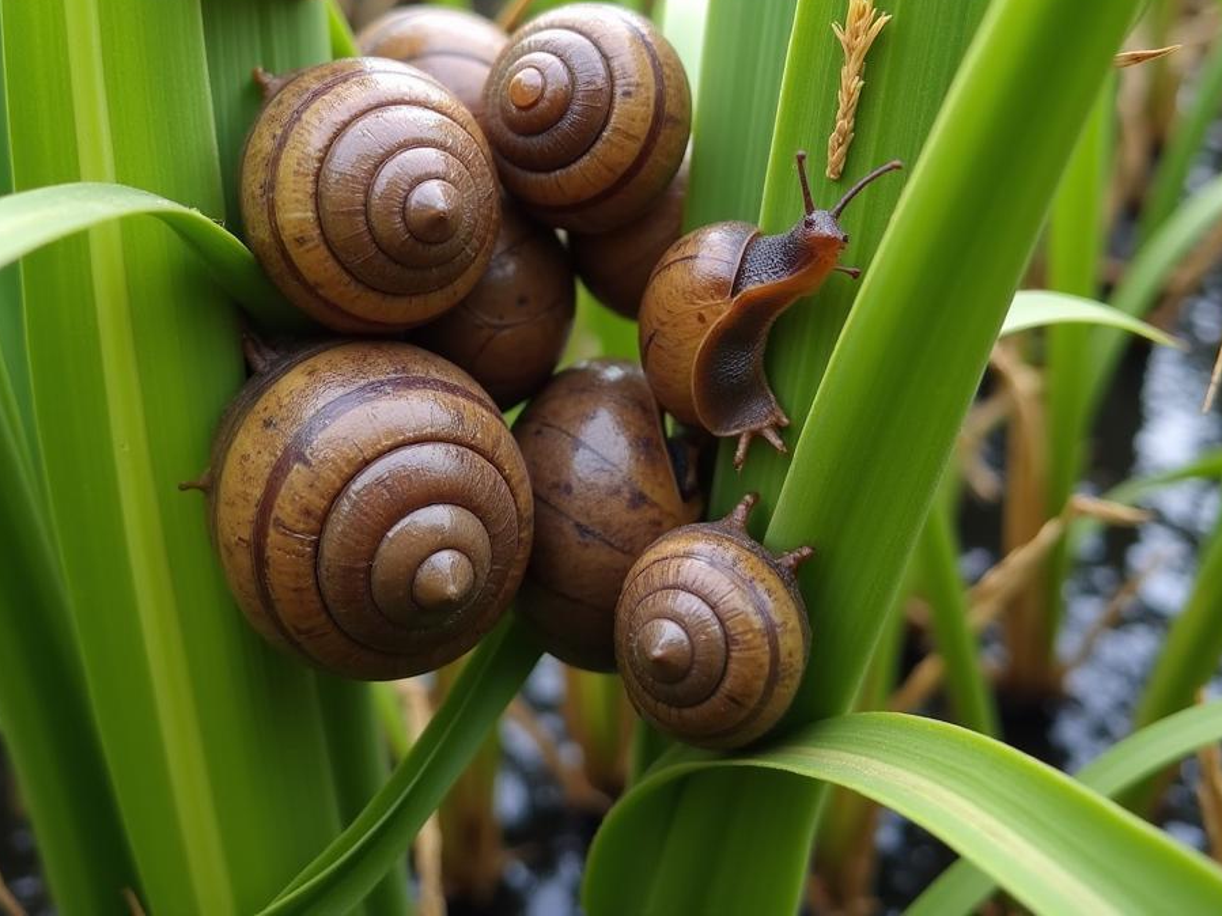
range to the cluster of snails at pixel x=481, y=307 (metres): 0.222
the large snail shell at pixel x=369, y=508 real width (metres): 0.034
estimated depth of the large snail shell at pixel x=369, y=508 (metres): 0.198
